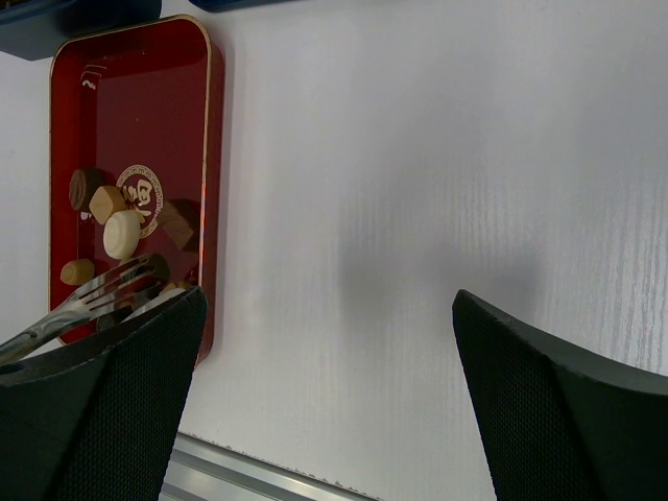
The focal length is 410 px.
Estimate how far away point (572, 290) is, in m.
0.183
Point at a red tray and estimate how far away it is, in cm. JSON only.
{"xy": [138, 91], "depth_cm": 29.9}
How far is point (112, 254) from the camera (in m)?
0.302
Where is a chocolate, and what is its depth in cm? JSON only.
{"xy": [87, 180], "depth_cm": 31.1}
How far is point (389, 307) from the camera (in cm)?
22.3
